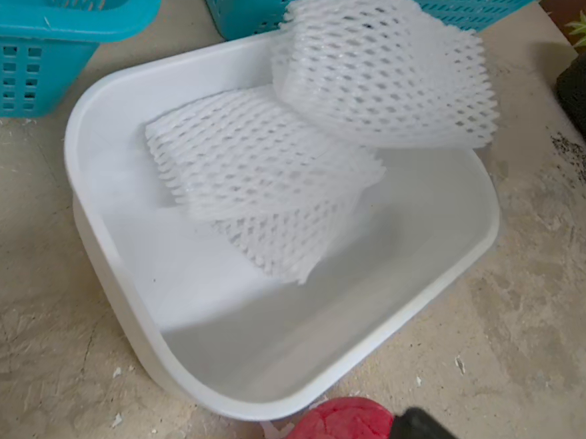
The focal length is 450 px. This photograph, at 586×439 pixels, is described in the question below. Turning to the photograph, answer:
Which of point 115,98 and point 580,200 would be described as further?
point 580,200

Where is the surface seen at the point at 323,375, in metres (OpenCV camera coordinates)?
(0.010, 0.059, 0.199)

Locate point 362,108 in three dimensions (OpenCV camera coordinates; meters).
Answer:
(0.034, -0.057, 0.257)

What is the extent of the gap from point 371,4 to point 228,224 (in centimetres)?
13.8

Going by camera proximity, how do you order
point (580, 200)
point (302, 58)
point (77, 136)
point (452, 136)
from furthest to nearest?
point (580, 200) > point (452, 136) > point (302, 58) > point (77, 136)

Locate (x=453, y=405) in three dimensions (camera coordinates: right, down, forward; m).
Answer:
(0.091, 0.104, 0.318)

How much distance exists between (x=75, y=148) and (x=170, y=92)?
0.255 ft

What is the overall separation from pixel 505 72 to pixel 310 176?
0.377 m

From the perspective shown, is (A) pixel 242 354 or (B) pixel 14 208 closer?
(B) pixel 14 208

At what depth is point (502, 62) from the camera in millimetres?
554

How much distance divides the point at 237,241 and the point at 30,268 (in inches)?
4.72

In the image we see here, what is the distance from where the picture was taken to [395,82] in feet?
0.842

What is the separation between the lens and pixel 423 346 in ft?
1.067

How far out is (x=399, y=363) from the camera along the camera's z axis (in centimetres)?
30.9

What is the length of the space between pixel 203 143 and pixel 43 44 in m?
0.094

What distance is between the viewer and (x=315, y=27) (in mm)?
236

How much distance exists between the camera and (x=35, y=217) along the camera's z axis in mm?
218

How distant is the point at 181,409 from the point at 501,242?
29.3 centimetres

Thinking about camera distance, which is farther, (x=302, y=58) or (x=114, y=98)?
(x=302, y=58)

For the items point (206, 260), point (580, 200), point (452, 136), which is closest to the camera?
point (206, 260)

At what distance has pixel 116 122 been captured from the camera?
0.225 meters

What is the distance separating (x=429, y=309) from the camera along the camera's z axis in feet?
1.120

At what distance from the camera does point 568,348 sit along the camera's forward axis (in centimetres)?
39.6
